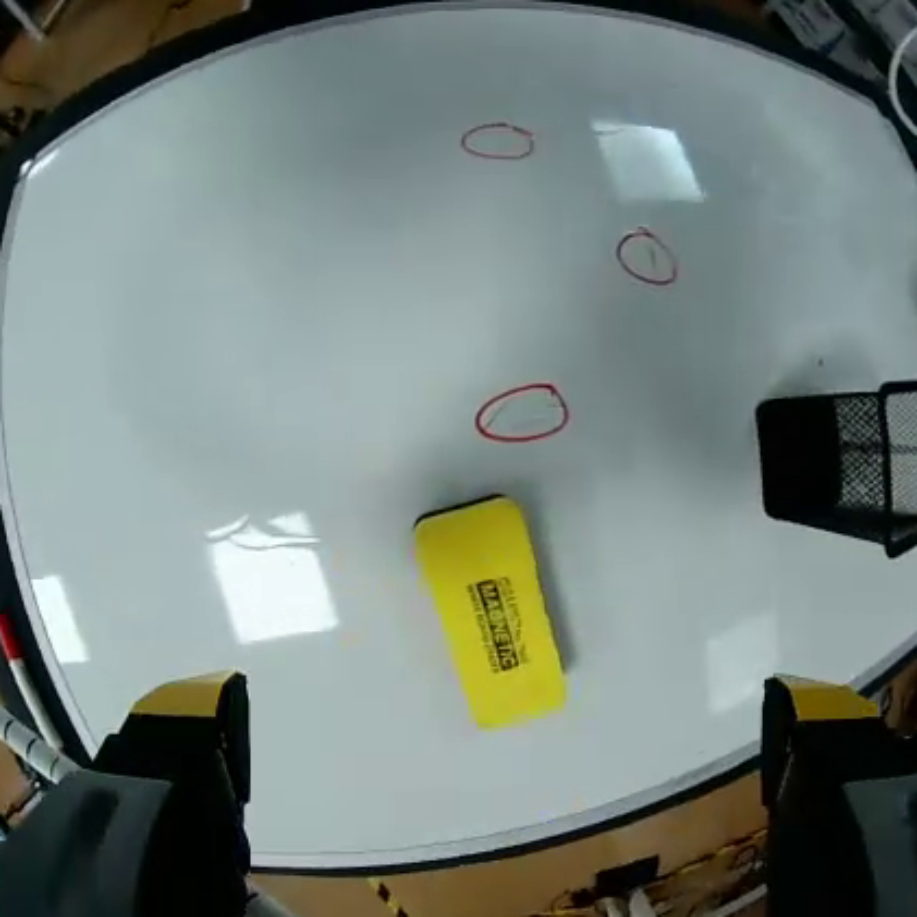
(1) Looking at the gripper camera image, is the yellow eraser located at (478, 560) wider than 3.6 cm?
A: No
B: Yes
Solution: B
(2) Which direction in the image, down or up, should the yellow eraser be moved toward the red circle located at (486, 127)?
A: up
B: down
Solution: A
